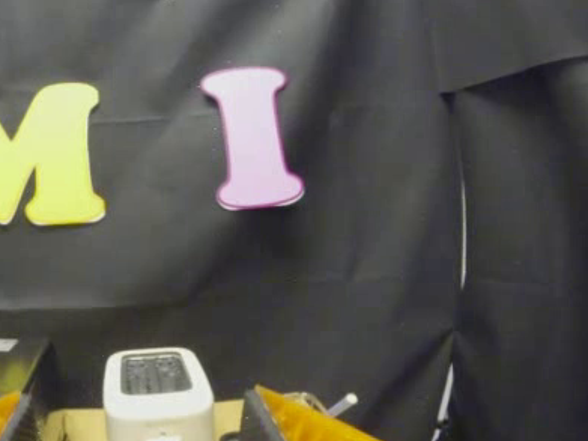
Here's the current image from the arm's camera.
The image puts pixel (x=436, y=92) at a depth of 100.0 cm.
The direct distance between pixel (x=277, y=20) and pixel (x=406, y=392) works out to 91.8 cm.
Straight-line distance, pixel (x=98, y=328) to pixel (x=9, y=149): 41.8 cm.
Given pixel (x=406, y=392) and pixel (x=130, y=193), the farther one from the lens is pixel (x=406, y=392).
